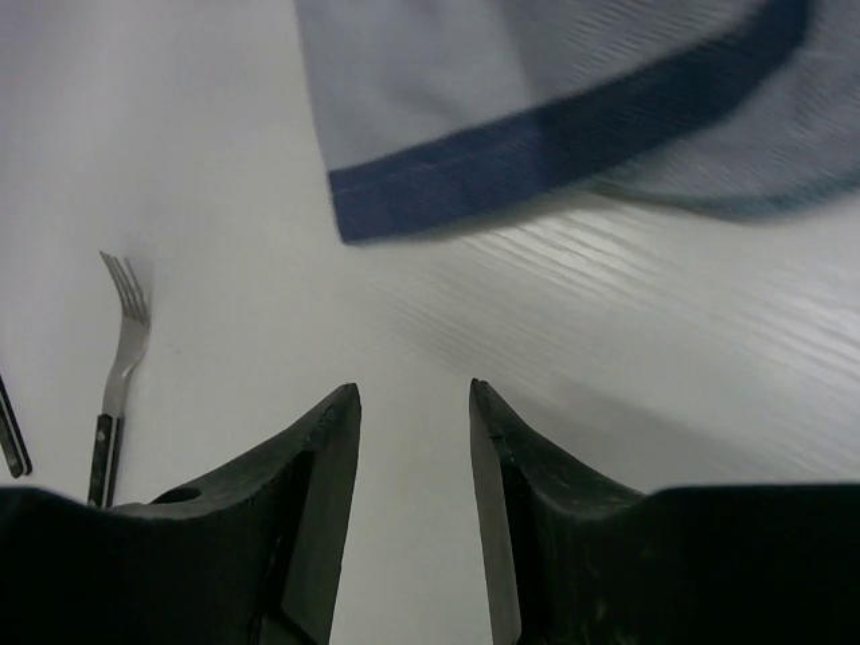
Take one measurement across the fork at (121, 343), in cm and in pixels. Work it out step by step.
True size: about 14.3 cm
Edge pixels: (115, 485), (126, 259)
Apparent size = sqrt((126 - 115)^2 + (485 - 259)^2) = 226 px
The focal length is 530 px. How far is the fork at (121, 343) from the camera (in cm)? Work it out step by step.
Depth = focal length * true size / apparent size = 530 * 14.3 / 226 = 33.5 cm
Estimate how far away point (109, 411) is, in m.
0.329
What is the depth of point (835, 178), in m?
0.160
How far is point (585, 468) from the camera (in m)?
0.088
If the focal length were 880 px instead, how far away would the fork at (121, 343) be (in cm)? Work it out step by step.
Depth = focal length * true size / apparent size = 880 * 14.3 / 226 = 55.7 cm
